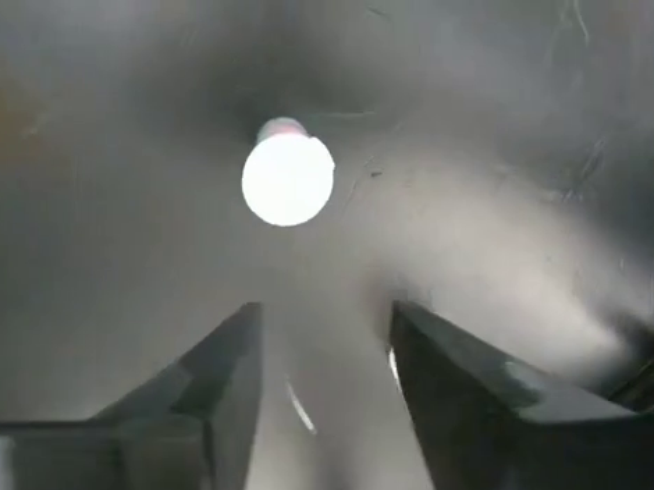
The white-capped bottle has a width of 26mm.
